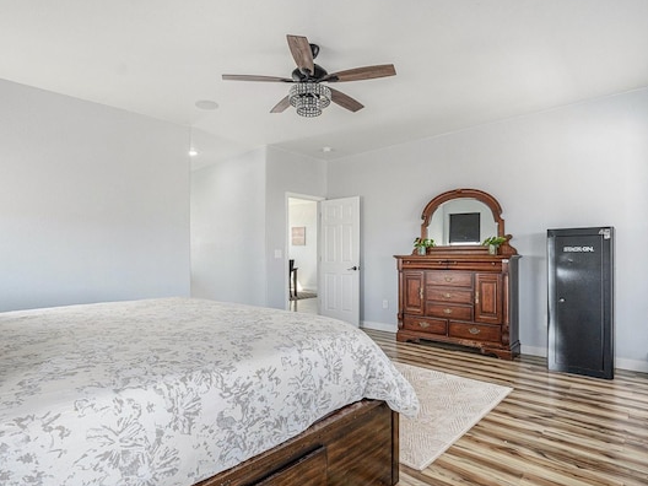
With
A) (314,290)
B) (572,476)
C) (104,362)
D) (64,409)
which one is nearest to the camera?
(64,409)

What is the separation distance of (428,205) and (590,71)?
82.6 inches

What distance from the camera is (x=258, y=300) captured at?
5.26m

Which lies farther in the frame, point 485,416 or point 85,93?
point 85,93

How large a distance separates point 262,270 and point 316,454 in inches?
155

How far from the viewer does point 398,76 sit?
10.5 feet

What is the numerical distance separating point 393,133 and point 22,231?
4.03 meters

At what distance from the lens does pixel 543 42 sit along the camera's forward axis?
2.72m

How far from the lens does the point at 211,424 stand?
1.10 metres

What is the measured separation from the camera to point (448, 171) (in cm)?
484

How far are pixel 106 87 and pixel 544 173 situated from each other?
4.42m

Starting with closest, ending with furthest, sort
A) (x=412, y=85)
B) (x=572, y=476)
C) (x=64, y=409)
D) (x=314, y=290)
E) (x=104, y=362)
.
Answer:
(x=64, y=409), (x=104, y=362), (x=572, y=476), (x=412, y=85), (x=314, y=290)

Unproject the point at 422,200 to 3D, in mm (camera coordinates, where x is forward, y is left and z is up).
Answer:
(5065, -1304, 560)

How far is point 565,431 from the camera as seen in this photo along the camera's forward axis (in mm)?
2359

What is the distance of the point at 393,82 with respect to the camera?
332 cm

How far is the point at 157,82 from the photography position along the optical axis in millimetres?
3256

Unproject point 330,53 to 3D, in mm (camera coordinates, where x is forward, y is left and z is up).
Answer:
(2795, -47, 1388)

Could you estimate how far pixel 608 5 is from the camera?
2.34 m

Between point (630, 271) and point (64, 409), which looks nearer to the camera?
point (64, 409)

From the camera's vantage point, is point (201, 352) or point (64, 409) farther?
point (201, 352)

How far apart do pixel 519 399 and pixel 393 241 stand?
2801 millimetres

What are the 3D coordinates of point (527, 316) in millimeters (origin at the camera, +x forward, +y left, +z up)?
(4215, -2225, -803)

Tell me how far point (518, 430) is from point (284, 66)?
9.96 feet
